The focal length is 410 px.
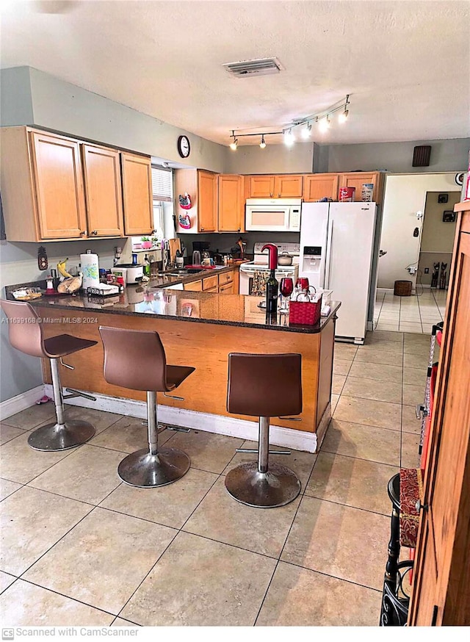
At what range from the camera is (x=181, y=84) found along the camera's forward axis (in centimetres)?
316

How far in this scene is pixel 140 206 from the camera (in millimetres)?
4152

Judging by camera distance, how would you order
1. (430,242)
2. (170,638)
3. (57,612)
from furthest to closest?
(430,242)
(57,612)
(170,638)

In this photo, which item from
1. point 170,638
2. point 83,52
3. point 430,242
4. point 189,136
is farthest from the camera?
point 430,242

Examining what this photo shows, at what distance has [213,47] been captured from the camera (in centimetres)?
247

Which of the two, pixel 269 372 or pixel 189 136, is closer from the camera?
pixel 269 372

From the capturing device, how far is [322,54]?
258 centimetres

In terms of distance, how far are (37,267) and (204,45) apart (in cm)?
211

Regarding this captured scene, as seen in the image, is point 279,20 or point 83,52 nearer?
point 279,20

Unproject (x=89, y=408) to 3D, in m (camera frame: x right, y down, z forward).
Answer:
(-1.26, 0.75, 3.55)

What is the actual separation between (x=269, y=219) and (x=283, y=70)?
9.94 feet

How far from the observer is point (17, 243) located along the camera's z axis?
3.21m

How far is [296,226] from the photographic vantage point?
5.72 metres

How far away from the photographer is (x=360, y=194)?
5.45 metres

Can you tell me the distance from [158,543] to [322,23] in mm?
2821

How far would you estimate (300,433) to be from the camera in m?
2.88

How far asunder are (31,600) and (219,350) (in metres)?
1.74

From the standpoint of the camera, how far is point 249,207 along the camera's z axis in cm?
592

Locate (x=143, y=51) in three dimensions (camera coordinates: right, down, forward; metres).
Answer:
(-0.56, -1.66, 2.54)

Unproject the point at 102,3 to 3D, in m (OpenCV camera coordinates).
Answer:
(-0.64, -1.53, 1.98)

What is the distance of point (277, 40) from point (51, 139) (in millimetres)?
1768

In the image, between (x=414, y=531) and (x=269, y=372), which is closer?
(x=414, y=531)

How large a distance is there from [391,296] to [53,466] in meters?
7.70
